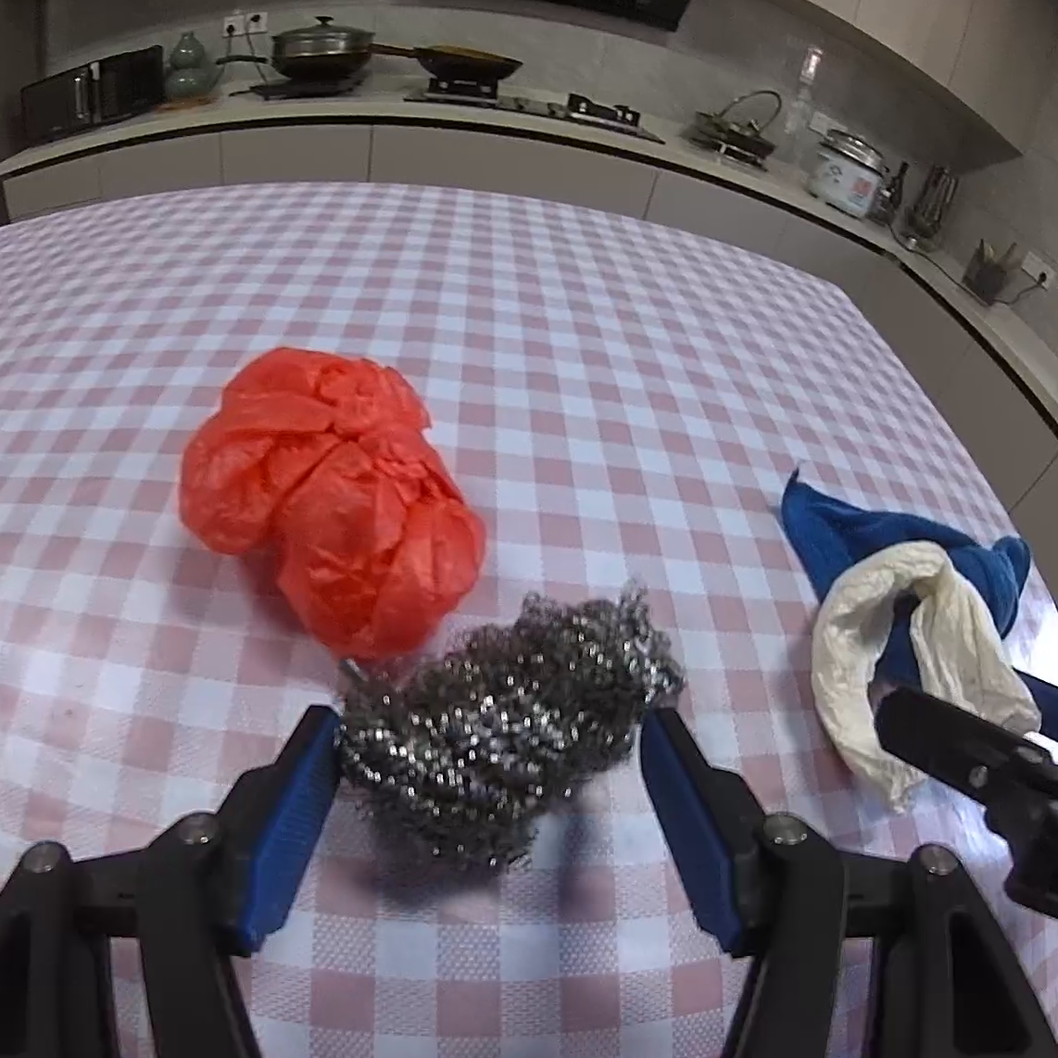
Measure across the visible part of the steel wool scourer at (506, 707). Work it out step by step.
Actual span: about 4.4 cm
Endpoints: (476, 628), (546, 813)
Span in the image = sqrt((546 - 476)^2 + (813 - 628)^2) = 198 px
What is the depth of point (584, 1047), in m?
0.098
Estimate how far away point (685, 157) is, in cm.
118.6
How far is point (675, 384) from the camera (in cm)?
26.2
